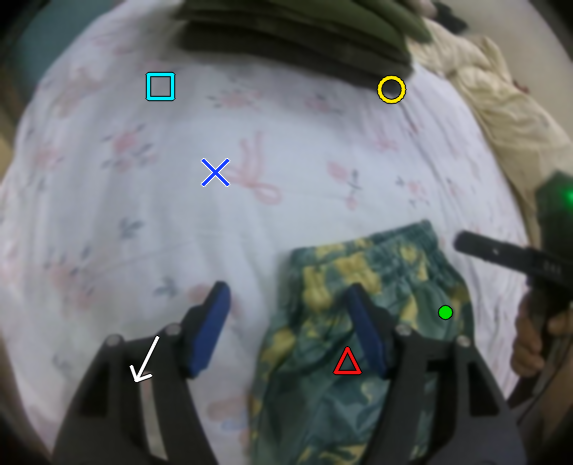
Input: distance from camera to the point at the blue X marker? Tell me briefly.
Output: 146 millimeters or so.
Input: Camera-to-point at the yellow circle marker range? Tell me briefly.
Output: Estimated at 248 millimeters.
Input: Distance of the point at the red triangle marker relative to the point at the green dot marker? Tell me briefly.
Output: About 91 millimeters apart.
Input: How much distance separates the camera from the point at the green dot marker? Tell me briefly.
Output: About 129 millimeters from the camera.
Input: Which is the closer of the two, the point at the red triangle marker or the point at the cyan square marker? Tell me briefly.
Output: Looks like the point at the red triangle marker.
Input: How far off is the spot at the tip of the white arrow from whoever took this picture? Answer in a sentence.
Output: It's 56 millimeters away.
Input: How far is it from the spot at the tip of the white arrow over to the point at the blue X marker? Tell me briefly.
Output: Around 135 millimeters.
